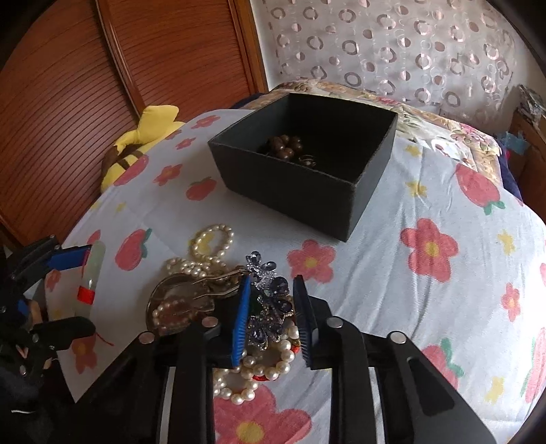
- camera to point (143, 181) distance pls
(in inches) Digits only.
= 10.1
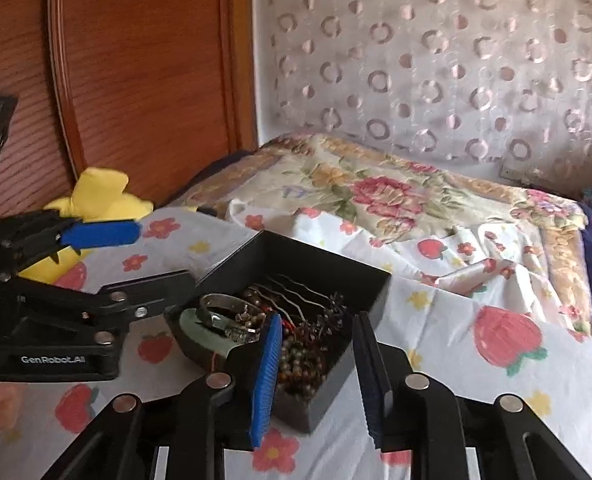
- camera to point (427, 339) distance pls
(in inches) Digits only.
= 9.7
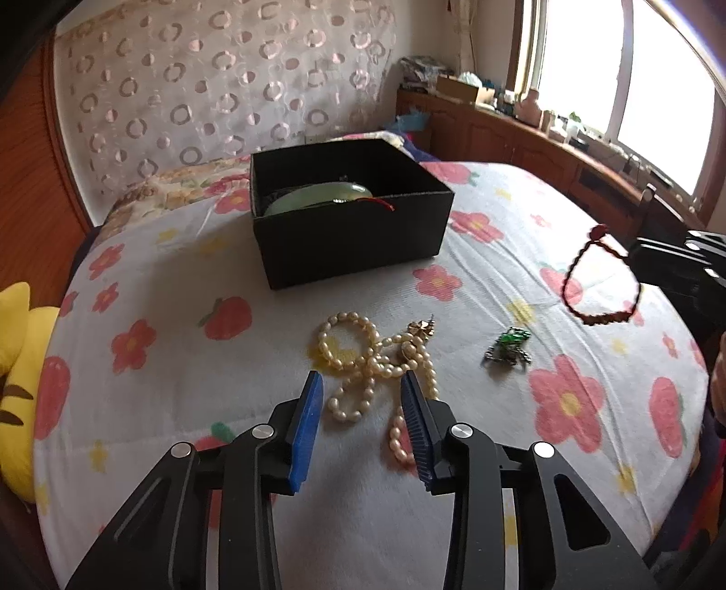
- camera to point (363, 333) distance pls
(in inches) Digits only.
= 6.2
